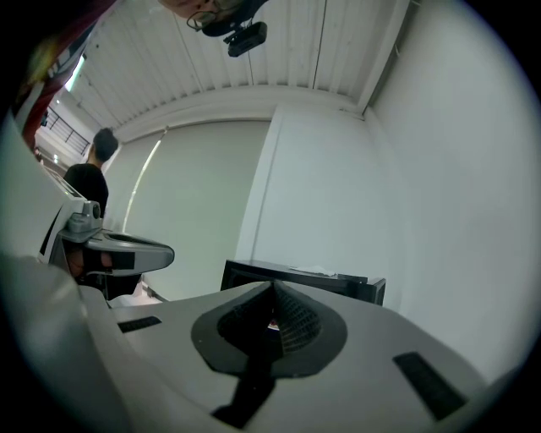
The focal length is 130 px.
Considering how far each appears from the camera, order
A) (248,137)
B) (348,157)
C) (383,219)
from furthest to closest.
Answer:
(248,137)
(348,157)
(383,219)

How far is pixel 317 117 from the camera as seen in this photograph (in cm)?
118.8

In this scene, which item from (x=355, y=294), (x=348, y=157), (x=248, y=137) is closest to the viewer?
(x=355, y=294)

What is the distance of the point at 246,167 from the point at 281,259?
2.999 ft

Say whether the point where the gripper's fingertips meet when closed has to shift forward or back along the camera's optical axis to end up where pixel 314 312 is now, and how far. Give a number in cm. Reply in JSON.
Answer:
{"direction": "back", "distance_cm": 4.9}

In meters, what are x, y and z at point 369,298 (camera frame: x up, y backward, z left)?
(-0.203, -0.232, -0.239)

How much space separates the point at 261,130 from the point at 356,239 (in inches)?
57.98

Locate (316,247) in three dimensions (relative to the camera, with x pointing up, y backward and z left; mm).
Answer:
(-202, -768, -285)

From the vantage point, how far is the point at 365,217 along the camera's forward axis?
31.83 inches

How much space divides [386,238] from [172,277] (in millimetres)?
1798

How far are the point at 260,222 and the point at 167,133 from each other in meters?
2.40

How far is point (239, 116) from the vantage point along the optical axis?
1.41 metres

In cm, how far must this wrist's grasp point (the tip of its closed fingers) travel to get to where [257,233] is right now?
71.7

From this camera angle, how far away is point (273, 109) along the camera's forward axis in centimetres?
135.6

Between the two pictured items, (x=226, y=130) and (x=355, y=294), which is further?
(x=226, y=130)

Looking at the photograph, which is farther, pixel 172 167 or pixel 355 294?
pixel 172 167

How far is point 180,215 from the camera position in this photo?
111.5cm

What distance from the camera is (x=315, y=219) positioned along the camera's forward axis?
2.712ft

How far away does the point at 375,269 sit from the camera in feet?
2.25

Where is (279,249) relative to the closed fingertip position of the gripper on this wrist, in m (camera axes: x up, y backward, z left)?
(-0.156, -0.670, -0.057)

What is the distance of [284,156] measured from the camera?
100.9 centimetres

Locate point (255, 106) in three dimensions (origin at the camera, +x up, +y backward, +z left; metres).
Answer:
(1.422, -1.358, 0.203)

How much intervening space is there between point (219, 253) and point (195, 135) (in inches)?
64.14

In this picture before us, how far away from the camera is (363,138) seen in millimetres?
1073

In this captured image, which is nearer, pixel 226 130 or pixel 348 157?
pixel 348 157

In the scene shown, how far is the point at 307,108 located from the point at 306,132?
0.50 meters

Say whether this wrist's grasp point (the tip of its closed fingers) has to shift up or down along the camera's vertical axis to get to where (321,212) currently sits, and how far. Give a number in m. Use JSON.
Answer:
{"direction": "up", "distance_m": 0.072}
